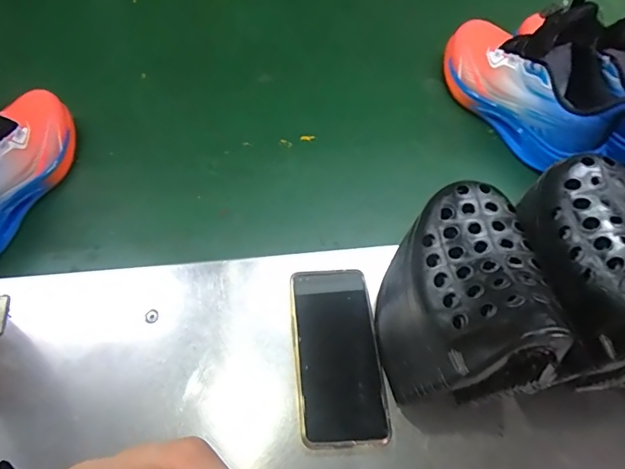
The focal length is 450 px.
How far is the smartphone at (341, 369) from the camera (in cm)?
41.0
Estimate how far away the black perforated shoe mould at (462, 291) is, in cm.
34.4
